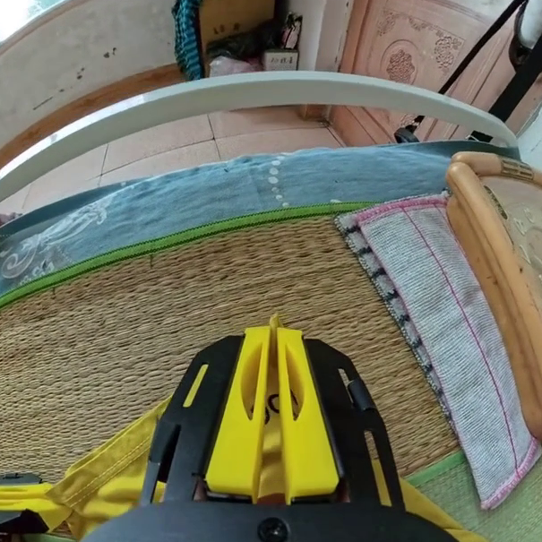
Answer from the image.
How far is it from the spot at (400, 294) over to the spot at (90, 511)?
a) 67.5cm
b) 34.5cm
=> b) 34.5cm
For my depth test, please say which of the spot at (478, 193) and the spot at (418, 486) is the farther object.
a) the spot at (418, 486)
b) the spot at (478, 193)
=> b) the spot at (478, 193)
Which object has the greater depth, the spot at (314, 156) or the spot at (400, 294)?
a) the spot at (400, 294)
b) the spot at (314, 156)
=> b) the spot at (314, 156)
